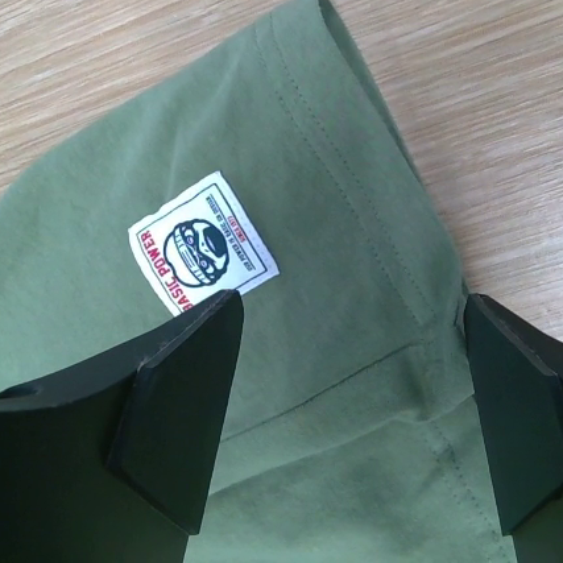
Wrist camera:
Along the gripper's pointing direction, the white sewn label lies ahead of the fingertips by 2.6 cm.
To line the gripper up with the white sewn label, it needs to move 4.9 cm left.
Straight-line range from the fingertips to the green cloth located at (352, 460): 6.3 cm.
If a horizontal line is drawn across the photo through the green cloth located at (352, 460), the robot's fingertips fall above it.
